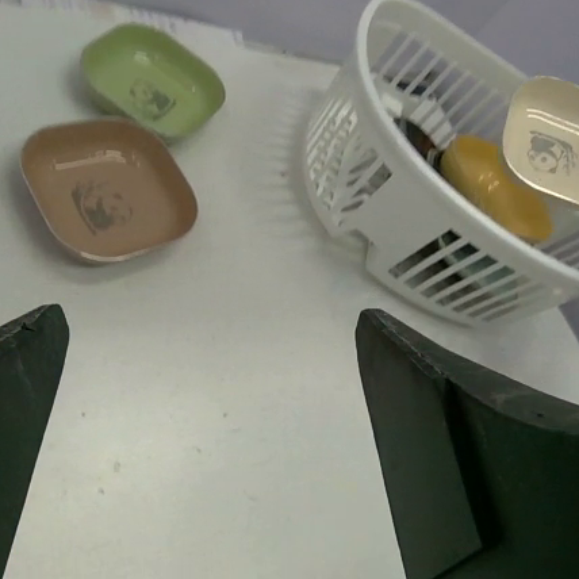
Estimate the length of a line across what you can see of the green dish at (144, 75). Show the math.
Actual span ≈ 15.4 cm
Opposite edges: (84, 48), (217, 110)
Span in pixels = sqrt((217 - 84)^2 + (110 - 48)^2) = 147 px
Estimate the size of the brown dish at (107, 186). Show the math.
Actual span ≈ 13.4 cm
Opposite edges: (79, 123), (140, 253)
Span in pixels = sqrt((140 - 79)^2 + (253 - 123)^2) = 144 px
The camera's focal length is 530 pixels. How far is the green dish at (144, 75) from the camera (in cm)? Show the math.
Depth = focal length * actual span / span in pixels = 530 * 15.4 / 147 = 55.5 cm
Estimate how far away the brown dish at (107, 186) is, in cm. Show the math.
Depth = focal length * actual span / span in pixels = 530 * 13.4 / 144 = 49.3 cm
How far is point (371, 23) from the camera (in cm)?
61.1
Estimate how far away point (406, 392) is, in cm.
10.6
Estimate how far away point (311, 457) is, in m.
0.453
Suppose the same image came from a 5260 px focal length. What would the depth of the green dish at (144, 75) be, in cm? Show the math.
Depth = focal length * actual span / span in pixels = 5260 * 15.4 / 147 = 551.0 cm
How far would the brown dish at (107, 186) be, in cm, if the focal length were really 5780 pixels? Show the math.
Depth = focal length * actual span / span in pixels = 5780 * 13.4 / 144 = 537.9 cm
